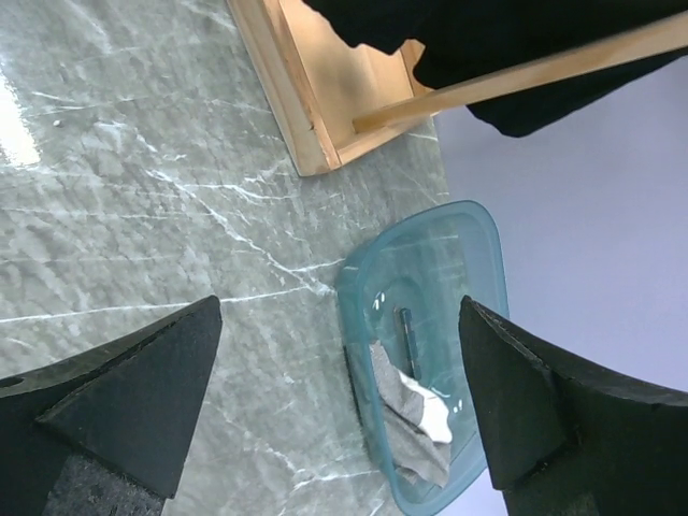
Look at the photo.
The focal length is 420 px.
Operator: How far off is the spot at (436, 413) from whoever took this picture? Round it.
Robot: 20 in.
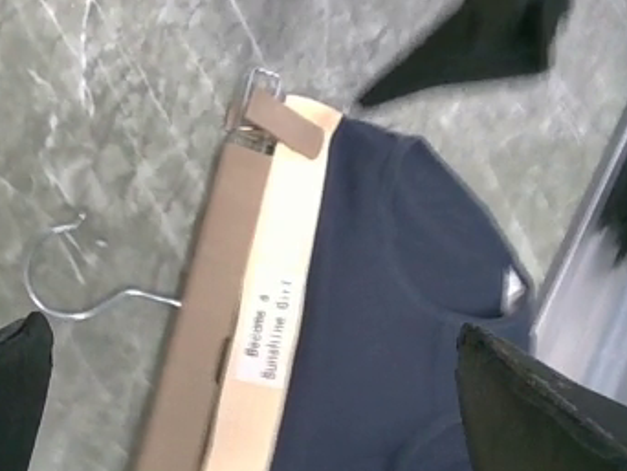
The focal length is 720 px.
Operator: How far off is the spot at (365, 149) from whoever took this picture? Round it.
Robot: 18 in.
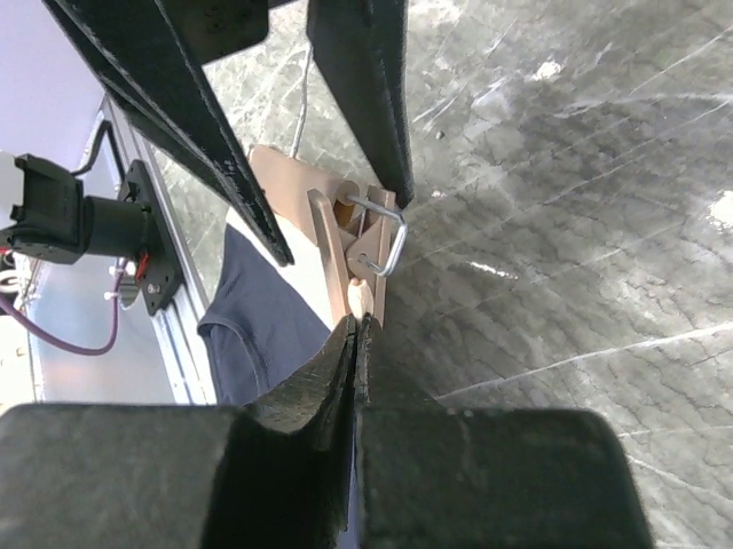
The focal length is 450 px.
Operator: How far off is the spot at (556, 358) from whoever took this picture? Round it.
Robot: 8 in.
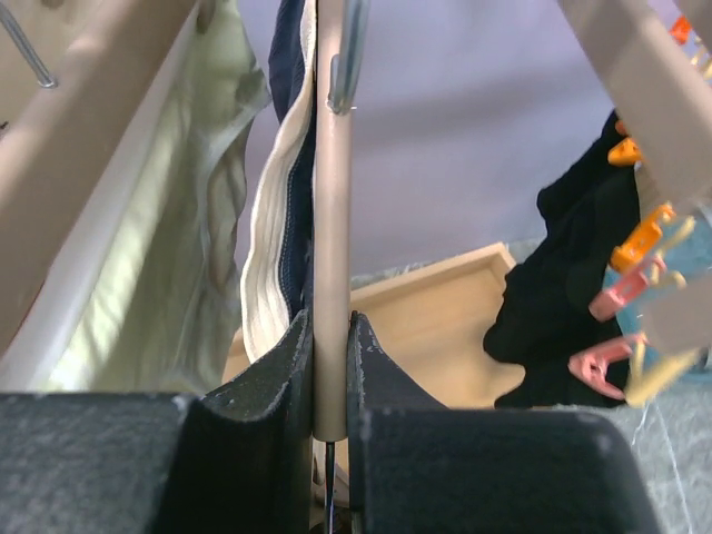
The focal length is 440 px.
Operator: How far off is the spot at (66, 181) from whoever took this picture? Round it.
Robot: 5 in.
